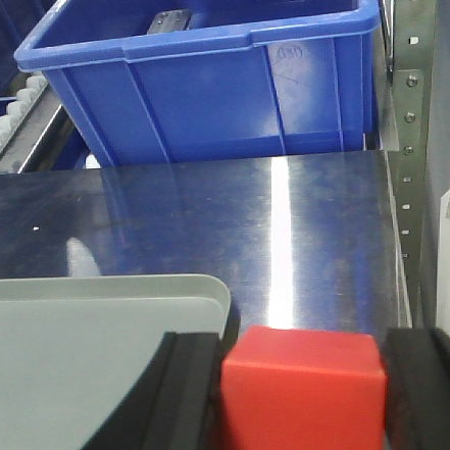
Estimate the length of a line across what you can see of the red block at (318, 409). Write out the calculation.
True size ~ 3.2 cm
Edge pixels: (223, 407), (383, 412)
Apparent size = sqrt((383 - 223)**2 + (412 - 407)**2) = 160 px
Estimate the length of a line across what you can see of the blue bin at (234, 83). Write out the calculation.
True size ~ 31.7 cm
Edge pixels: (50, 83), (371, 83)
Apparent size = 371 - 50 = 321 px
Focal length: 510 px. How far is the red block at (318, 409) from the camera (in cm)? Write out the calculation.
Distance from the camera = focal length * true size / apparent size = 510 * 3.2 / 160 = 10.2 cm
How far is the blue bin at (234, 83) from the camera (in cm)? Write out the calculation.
Distance from the camera = focal length * true size / apparent size = 510 * 31.7 / 321 = 50.4 cm
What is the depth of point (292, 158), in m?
0.540
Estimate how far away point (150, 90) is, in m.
0.505
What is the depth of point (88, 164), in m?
0.618
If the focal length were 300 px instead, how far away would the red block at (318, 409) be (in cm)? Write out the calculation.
Distance from the camera = focal length * true size / apparent size = 300 * 3.2 / 160 = 6.0 cm
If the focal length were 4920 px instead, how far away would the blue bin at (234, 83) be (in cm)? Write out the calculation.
Distance from the camera = focal length * true size / apparent size = 4920 * 31.7 / 321 = 485.9 cm
